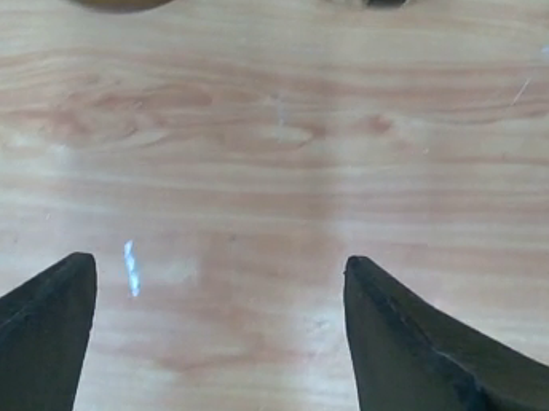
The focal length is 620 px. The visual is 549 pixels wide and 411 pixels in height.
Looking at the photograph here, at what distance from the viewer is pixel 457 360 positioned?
8.5cm

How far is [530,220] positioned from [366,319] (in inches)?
7.63

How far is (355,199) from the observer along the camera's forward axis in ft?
0.960

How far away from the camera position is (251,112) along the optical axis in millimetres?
292

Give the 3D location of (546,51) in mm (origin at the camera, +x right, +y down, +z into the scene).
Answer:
(125, -71, 288)

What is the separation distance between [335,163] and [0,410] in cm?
21.8

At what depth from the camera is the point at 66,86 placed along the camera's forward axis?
0.292 m

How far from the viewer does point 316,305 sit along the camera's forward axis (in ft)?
0.968

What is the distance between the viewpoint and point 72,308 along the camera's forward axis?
12.9 cm

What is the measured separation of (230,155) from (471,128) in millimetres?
112

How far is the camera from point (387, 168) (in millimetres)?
292

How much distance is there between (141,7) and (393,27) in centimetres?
11.8

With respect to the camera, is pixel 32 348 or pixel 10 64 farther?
pixel 10 64

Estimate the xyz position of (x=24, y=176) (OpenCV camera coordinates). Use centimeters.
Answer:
(-12.1, -1.4, 29.5)

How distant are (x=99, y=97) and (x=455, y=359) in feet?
0.801

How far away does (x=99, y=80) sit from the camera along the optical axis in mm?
292

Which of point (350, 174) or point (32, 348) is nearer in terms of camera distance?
point (32, 348)

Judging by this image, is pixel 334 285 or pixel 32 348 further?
pixel 334 285

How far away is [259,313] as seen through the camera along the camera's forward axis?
296 millimetres

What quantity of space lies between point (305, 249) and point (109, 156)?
10.3 centimetres

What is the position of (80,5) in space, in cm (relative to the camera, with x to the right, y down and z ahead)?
(-9.3, -9.6, 29.0)
